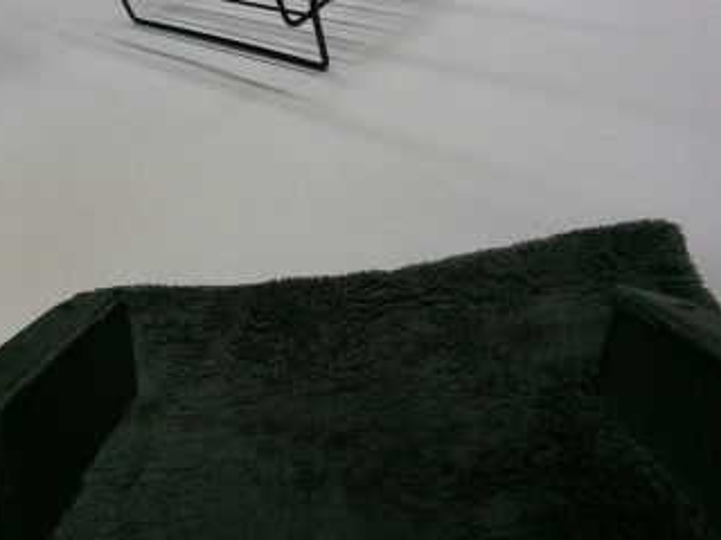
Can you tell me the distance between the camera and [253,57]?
30.0cm

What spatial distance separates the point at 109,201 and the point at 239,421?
0.151 m

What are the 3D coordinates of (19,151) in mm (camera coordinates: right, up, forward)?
(-206, 71, 276)

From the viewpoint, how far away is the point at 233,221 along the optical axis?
0.694ft

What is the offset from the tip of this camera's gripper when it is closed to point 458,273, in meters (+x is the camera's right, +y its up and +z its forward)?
(0.032, 0.005, 0.046)

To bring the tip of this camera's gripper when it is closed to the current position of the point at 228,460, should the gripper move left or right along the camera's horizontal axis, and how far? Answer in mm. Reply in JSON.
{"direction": "left", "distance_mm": 37}

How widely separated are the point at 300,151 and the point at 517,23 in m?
0.145

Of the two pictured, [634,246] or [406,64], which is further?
[406,64]

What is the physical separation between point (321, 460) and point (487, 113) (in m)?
0.173

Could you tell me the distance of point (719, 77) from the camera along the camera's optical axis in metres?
0.223

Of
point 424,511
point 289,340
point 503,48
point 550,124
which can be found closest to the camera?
point 424,511

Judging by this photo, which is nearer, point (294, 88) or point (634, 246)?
point (634, 246)

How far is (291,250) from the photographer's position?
196 millimetres

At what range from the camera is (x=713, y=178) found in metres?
0.188

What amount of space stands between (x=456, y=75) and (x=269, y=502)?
0.217 meters

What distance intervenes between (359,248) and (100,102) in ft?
0.718

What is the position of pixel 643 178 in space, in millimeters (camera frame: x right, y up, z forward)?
(106, 34, 193)

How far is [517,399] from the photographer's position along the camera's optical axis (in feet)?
0.449

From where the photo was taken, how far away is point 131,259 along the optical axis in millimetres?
206

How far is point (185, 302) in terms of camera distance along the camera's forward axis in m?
0.165

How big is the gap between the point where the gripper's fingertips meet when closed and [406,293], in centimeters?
4.7

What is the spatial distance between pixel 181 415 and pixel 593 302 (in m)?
0.124

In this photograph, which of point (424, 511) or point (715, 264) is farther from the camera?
point (715, 264)

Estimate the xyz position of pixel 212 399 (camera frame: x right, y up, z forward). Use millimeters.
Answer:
(-45, -39, 144)

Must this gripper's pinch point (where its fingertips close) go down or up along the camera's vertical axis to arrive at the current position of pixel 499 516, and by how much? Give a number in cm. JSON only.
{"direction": "down", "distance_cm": 5.4}

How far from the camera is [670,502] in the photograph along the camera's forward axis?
3.91 inches

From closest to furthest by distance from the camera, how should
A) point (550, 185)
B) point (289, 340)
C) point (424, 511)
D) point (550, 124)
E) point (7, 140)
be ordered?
point (424, 511)
point (289, 340)
point (550, 185)
point (550, 124)
point (7, 140)
